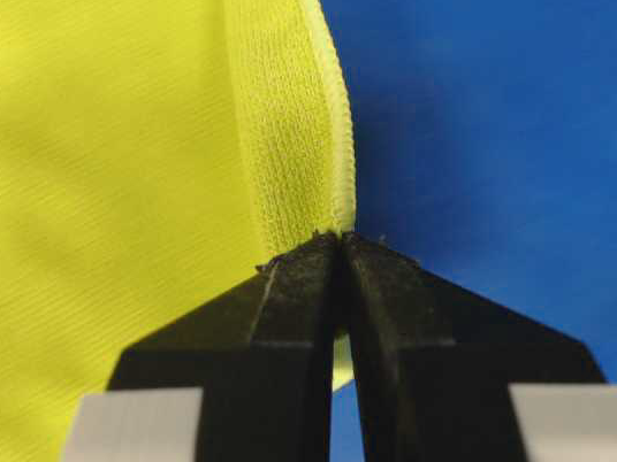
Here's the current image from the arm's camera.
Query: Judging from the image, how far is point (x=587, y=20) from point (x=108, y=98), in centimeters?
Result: 15.5 centimeters
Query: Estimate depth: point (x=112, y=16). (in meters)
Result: 0.220 meters
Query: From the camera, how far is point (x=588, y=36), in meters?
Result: 0.243 meters
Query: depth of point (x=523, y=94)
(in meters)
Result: 0.240 meters
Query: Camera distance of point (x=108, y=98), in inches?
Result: 8.5 inches
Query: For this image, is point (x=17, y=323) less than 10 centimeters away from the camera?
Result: No
